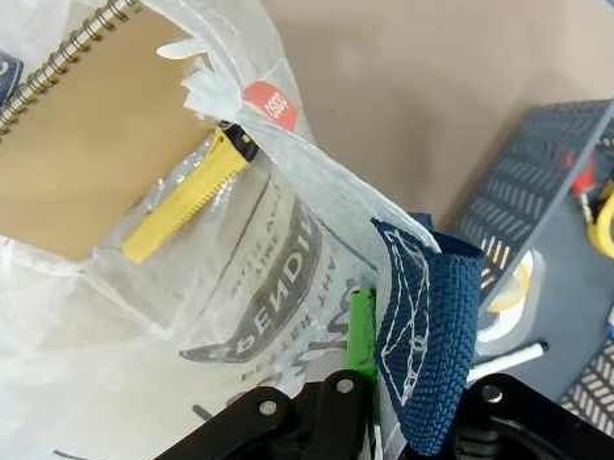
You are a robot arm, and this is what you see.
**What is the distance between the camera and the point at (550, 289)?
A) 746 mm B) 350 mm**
B) 350 mm

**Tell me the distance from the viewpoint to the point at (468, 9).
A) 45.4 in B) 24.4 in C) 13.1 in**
C) 13.1 in

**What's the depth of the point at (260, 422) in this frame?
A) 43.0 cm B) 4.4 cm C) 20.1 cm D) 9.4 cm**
D) 9.4 cm

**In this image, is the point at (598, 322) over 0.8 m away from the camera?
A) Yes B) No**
B) No

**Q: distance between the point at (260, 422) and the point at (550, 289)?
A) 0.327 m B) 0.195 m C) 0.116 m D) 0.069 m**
A) 0.327 m

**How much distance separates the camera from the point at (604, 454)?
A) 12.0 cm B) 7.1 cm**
B) 7.1 cm

